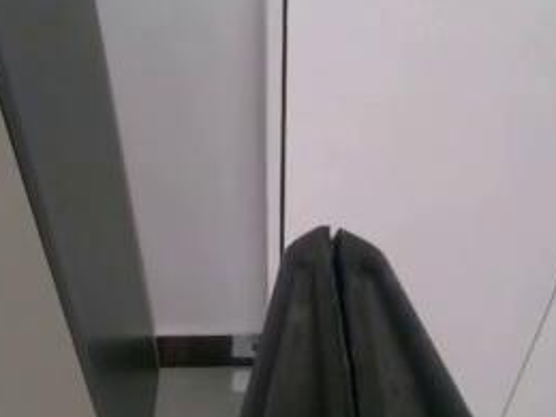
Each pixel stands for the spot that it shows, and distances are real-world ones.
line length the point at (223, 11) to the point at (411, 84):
0.306 m
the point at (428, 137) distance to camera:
0.495 m
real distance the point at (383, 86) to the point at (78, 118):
0.290 m
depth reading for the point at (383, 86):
0.468 m
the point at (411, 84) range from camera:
0.468 m
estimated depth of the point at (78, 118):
0.624 m
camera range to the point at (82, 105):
0.641 m
